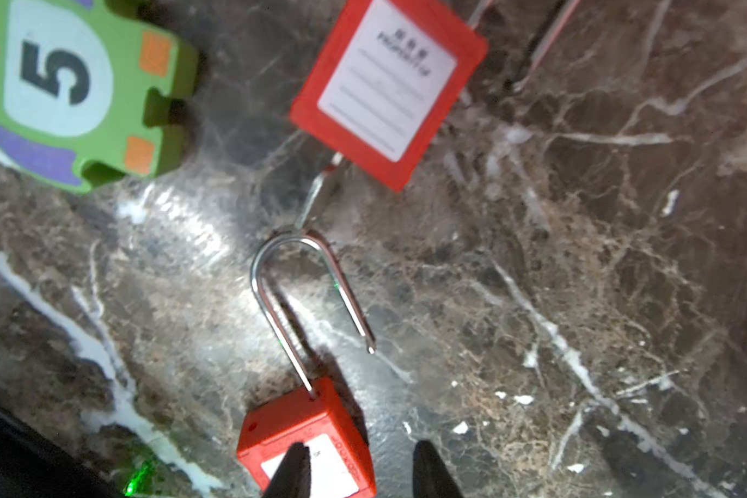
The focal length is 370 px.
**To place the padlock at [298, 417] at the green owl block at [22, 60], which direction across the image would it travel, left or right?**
left

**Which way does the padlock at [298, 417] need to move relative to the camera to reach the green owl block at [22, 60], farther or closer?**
closer

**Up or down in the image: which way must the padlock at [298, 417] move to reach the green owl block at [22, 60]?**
up

